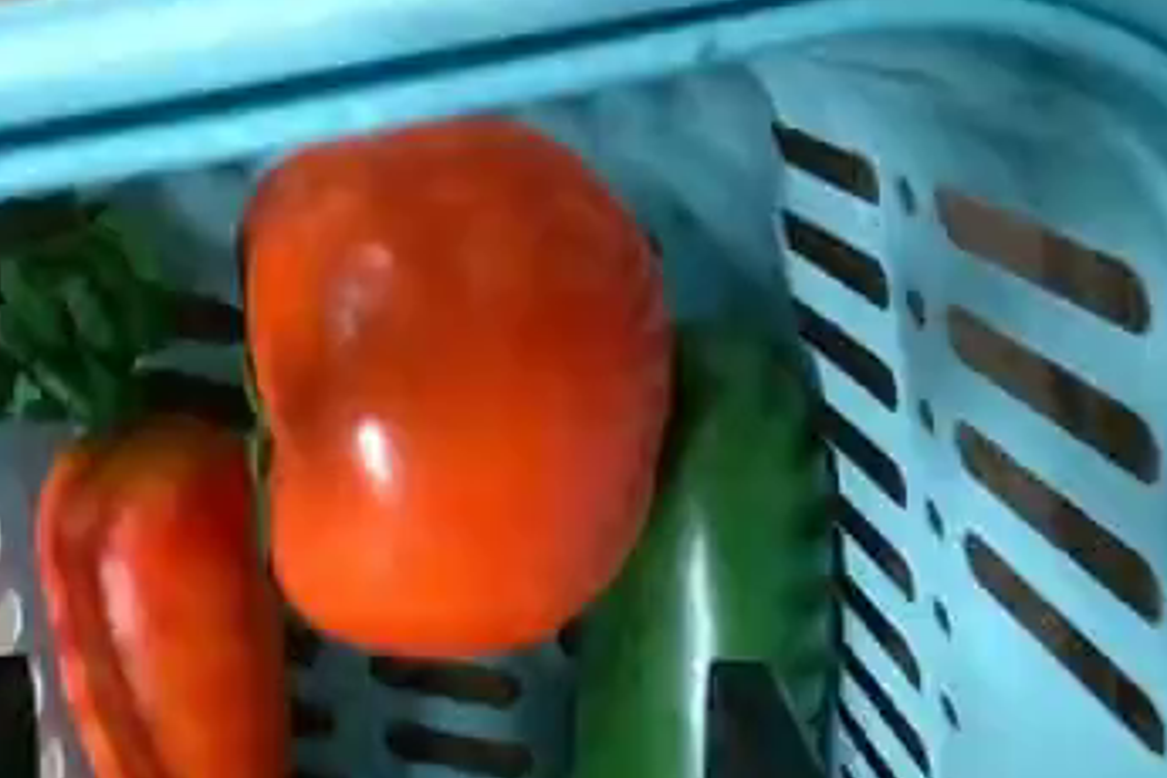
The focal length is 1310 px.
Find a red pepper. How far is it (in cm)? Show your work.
Pixel: (167, 644)
Endpoints: (62, 689), (281, 647)
Apparent span = sqrt((281 - 62)^2 + (689 - 647)^2) = 223 px
Physical span: about 4.1 cm
Distance = focal length * physical span / apparent span = 1310 * 4.1 / 223 = 24.1 cm
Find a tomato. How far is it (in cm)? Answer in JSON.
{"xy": [454, 394], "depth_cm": 18.9}
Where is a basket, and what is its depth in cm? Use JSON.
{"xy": [377, 11], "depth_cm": 9.8}
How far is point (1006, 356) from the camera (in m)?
0.164
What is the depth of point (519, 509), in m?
0.195
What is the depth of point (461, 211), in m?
0.191
